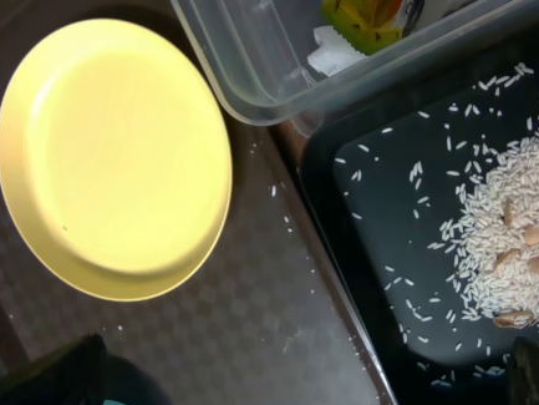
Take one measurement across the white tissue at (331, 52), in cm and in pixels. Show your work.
Physical size ~ 2.0 cm
Opposite edges: (316, 71), (343, 39)
Apparent size = sqrt((343 - 316)**2 + (71 - 39)**2) = 42 px
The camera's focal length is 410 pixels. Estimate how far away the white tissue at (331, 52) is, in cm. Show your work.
Distance = focal length * physical size / apparent size = 410 * 2.0 / 42 = 19.5 cm
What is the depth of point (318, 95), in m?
0.146
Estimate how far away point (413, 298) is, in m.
0.248
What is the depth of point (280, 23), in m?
0.238
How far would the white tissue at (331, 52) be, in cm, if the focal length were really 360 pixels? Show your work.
Distance = focal length * physical size / apparent size = 360 * 2.0 / 42 = 17.1 cm
